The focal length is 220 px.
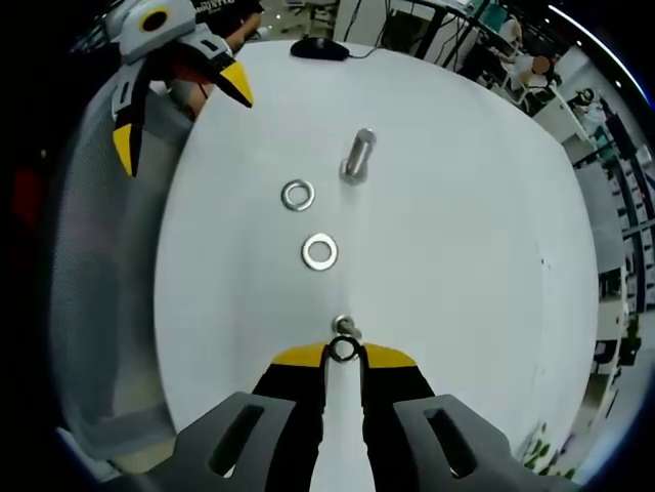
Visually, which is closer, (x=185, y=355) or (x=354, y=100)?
(x=185, y=355)

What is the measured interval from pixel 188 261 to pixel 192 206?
0.208 feet

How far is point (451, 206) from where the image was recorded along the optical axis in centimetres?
24.7

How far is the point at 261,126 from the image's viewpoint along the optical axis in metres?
0.24

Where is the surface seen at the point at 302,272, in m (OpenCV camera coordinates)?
(-0.032, 0.020, 0.207)

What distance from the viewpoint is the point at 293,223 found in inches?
8.48

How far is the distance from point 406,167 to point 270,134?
0.18 m

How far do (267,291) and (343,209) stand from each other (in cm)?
11.3

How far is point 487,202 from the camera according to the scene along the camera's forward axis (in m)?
0.26

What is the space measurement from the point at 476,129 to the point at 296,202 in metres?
0.36

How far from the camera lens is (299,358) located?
3.45 inches

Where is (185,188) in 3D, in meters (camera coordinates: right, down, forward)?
(-0.180, -0.076, 0.208)

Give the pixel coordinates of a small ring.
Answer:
(345, 350)

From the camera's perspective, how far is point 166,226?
0.20 meters

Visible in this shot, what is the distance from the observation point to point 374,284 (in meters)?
0.21

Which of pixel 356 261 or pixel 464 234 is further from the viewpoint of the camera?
pixel 464 234

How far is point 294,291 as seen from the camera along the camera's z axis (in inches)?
7.96
